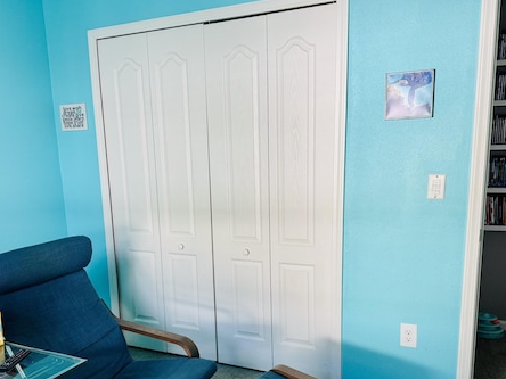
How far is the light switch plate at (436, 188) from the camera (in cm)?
232.6
